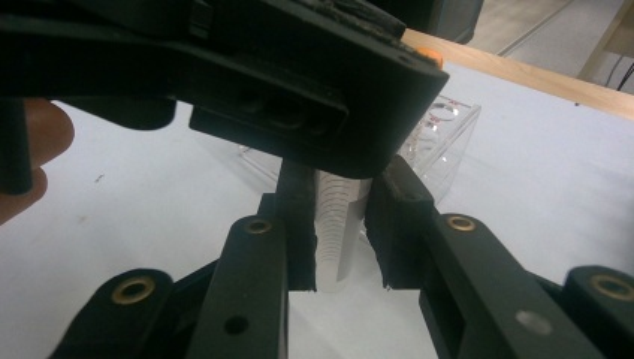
estimated 3D distance, the spot at 559,165 to the spot at 524,292 (millimetres): 266
Euclidean distance the spot at 57,313 to the spot at 449,103 (millimetres): 262
more distant of the spot at 257,256 / the spot at 217,241: spot at 217,241
